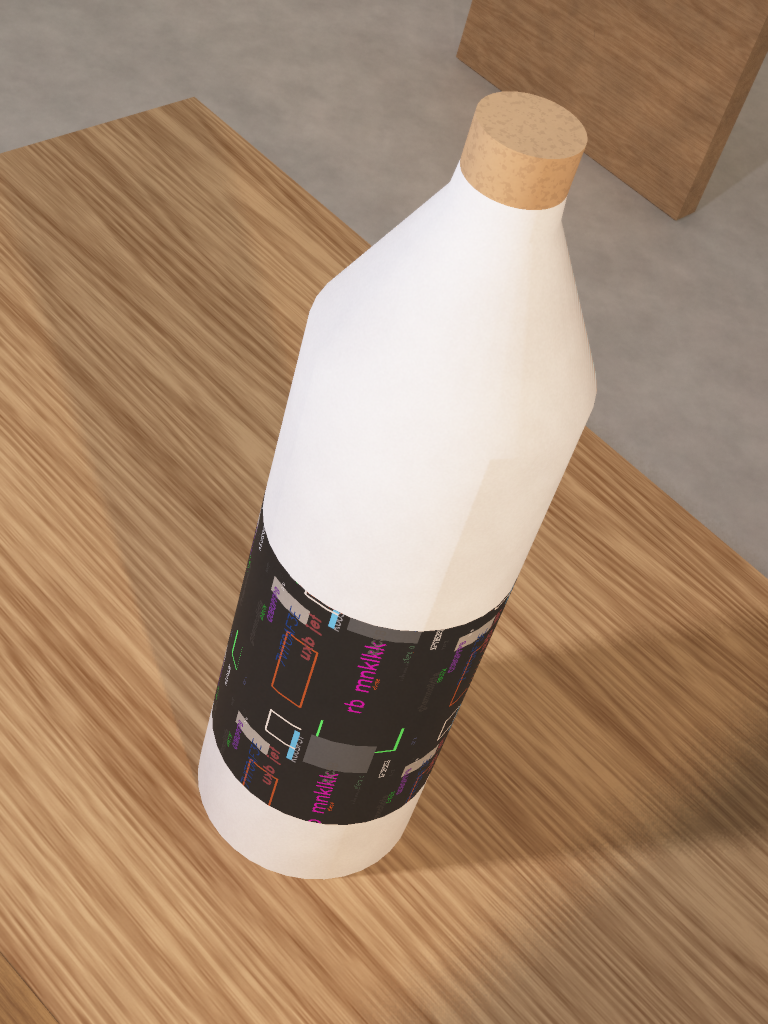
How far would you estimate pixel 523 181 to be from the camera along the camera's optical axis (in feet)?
1.266

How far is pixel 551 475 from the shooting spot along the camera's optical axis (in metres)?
0.442

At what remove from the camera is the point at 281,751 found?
1.735 feet

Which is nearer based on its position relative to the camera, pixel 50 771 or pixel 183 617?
pixel 50 771

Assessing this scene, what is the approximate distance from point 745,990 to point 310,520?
28.1 centimetres

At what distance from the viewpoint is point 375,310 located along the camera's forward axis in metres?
0.416

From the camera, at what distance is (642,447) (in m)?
1.735

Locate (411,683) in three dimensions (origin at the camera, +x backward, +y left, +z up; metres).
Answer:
(-0.494, -0.009, -0.056)

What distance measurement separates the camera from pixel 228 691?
544mm

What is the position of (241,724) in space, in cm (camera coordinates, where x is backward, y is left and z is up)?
(-53.9, 5.1, -7.6)

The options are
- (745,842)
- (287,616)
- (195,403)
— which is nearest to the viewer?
(287,616)

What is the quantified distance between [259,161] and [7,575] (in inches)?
13.92

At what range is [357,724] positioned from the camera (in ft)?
1.665

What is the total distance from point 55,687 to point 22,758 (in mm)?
36

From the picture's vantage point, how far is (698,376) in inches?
72.83

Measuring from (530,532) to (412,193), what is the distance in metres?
1.572

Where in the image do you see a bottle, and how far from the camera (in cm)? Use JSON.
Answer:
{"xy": [402, 502], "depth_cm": 43.2}

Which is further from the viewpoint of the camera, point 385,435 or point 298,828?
point 298,828
